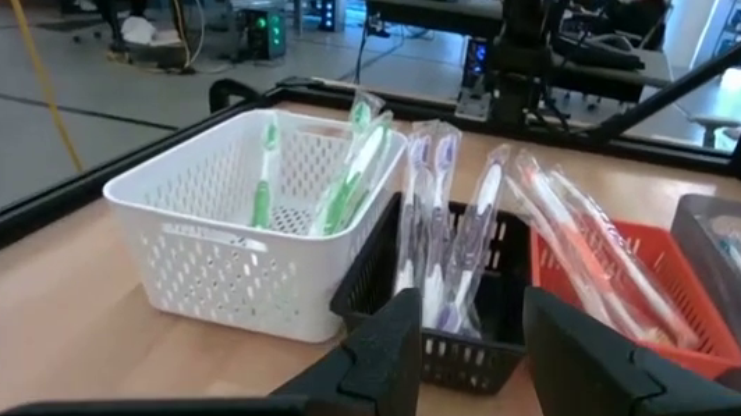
L/R offset to the white bin near (240, 276) from the tips, in millimeters? Leave out the unit. Count left as positive.
Answer:
116
L/R offset to the orange bin near (718, 356) from the tips, in millimeters? Leave out the unit. Count left as positive.
Answer:
-149
Distance of the orange bin near (718, 356) from the lens, in millimeters? Leave out the unit.
Answer:
246
Would a 100 millimetres advance of the TCP along its approach vector fall short of the white bin near (240, 276)? Return a boolean.
Answer:
True
To point directly at the orange bin near (718, 356), which way does the arm need to shift in the wrist camera view, upward or downward?
Answer:
down
